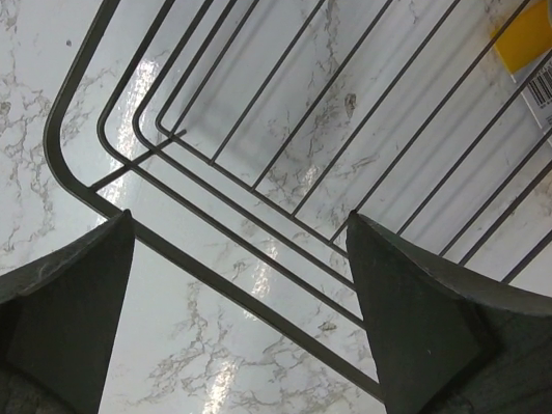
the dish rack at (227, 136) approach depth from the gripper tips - 10.7cm
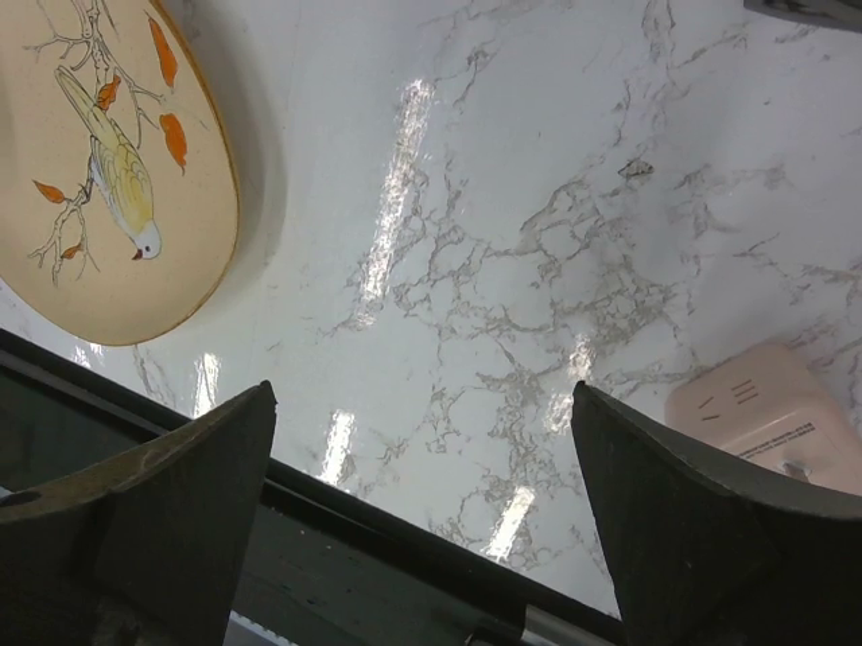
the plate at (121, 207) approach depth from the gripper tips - 15.8cm
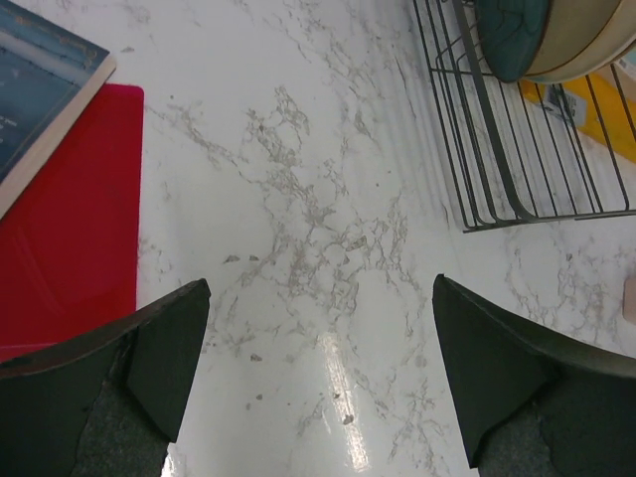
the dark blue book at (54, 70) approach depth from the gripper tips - 24.4cm
